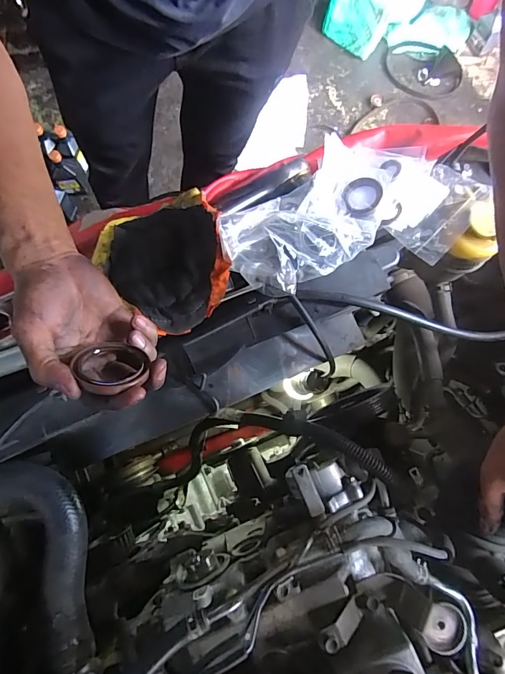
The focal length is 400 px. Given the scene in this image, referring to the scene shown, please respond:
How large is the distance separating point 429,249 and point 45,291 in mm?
405

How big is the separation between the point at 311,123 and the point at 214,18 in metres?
1.382

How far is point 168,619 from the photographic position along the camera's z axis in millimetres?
408

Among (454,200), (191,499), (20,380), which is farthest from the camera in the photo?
(191,499)

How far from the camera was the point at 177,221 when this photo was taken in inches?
17.55

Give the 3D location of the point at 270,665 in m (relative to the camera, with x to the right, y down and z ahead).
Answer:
(0.016, 0.308, 0.387)

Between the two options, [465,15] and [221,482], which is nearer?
[221,482]

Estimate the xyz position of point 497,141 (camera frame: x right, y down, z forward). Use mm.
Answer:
(146, -117, 239)

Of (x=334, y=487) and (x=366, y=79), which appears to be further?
(x=366, y=79)

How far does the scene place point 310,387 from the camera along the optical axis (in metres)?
0.612

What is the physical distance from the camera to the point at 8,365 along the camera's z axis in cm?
43.1

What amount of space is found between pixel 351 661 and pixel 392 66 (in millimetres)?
2018

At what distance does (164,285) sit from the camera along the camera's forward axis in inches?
17.04

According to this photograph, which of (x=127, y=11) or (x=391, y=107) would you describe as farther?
(x=391, y=107)

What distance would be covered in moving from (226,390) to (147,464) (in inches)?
18.63

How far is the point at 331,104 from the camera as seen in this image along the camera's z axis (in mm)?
1687

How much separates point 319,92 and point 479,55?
2.171 feet

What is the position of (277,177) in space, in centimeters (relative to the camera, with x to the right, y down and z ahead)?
(3.2, -20.5, 50.8)

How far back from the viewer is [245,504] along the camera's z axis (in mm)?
608

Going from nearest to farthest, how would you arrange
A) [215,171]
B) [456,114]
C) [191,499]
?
[191,499] → [215,171] → [456,114]

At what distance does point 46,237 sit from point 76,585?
36.4 centimetres

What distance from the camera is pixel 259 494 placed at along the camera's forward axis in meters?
0.620

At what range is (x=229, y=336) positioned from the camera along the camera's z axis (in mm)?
446
